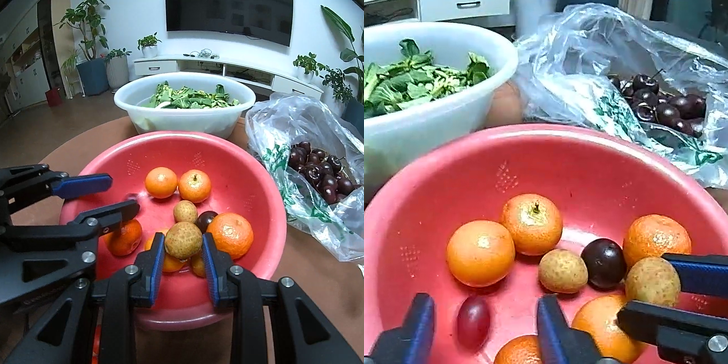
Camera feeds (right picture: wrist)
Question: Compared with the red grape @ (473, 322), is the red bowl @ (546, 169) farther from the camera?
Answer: Yep

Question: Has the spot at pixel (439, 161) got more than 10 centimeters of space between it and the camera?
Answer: Yep

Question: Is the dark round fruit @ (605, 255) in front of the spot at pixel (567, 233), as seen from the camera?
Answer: Yep

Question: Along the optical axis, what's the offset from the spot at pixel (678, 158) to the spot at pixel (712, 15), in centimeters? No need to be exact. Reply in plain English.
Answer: by 208 centimeters

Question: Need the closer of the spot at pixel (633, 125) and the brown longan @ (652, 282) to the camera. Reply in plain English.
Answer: The brown longan @ (652, 282) is closest.

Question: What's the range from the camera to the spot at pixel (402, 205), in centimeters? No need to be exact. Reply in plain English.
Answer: Around 16 centimeters.

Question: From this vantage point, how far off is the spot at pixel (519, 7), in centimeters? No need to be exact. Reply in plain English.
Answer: The spot at pixel (519, 7) sits about 197 centimeters away.

